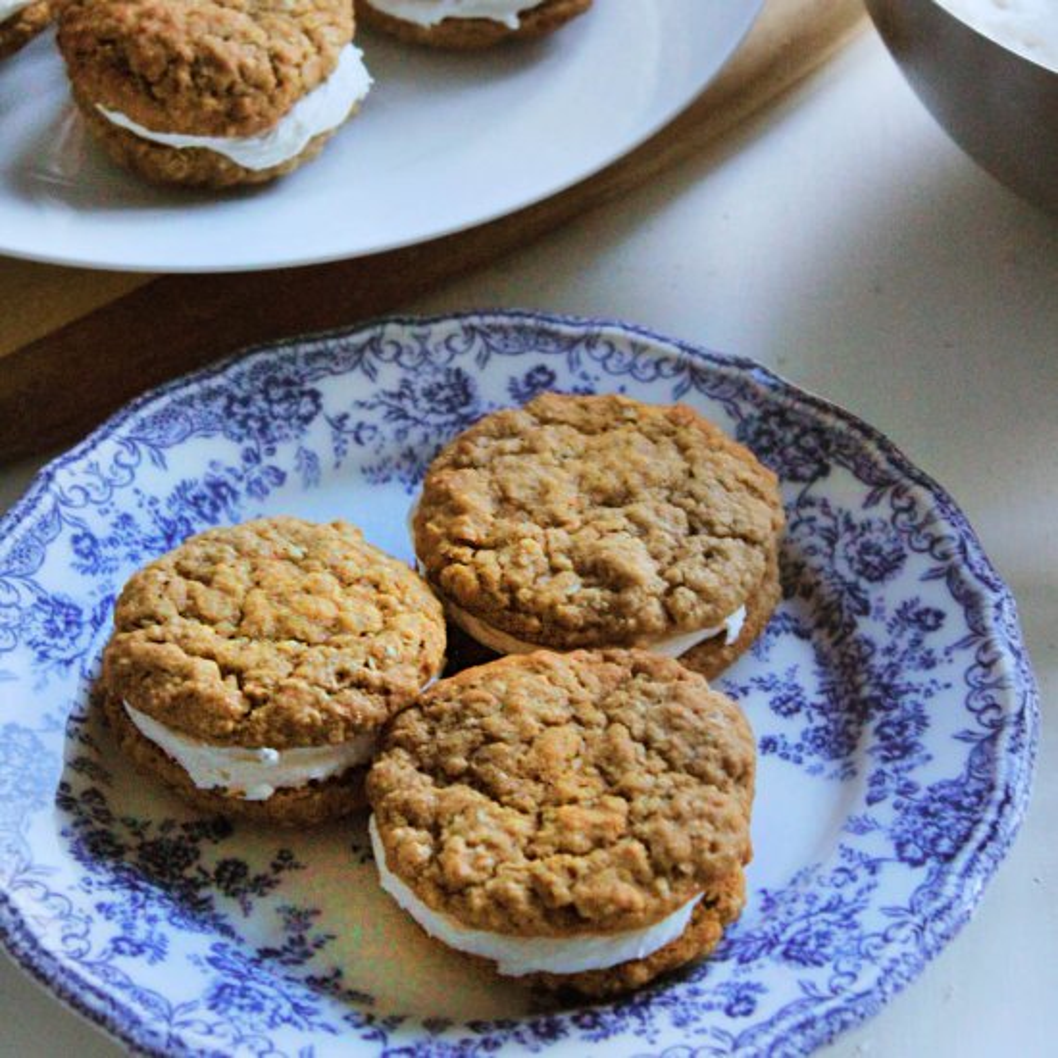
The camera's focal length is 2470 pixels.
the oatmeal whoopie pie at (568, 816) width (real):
7.3cm
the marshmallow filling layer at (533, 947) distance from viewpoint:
47.0cm
